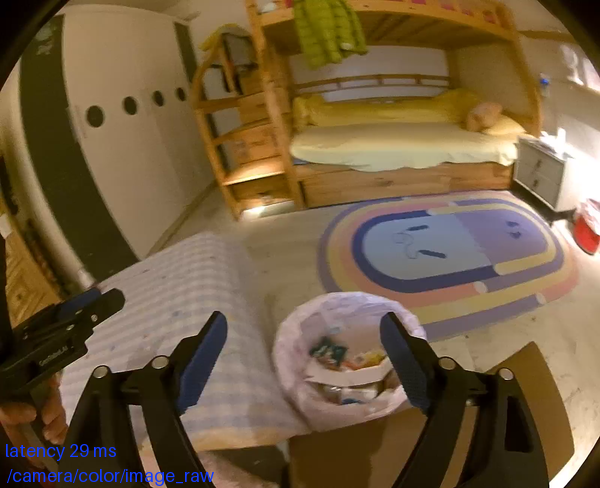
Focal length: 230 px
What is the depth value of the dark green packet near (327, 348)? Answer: 50.7 cm.
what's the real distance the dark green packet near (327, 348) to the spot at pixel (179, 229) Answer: 164.0 cm.
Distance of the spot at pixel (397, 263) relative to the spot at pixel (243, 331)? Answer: 72.8 cm.
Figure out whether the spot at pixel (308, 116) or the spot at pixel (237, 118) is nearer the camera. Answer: The spot at pixel (308, 116).
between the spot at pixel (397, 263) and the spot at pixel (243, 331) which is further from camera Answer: The spot at pixel (397, 263).
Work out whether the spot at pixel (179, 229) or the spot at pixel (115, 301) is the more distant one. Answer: The spot at pixel (179, 229).
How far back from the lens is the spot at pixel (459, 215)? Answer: 102.6 cm.
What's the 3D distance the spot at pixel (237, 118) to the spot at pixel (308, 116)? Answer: 106.1 cm.
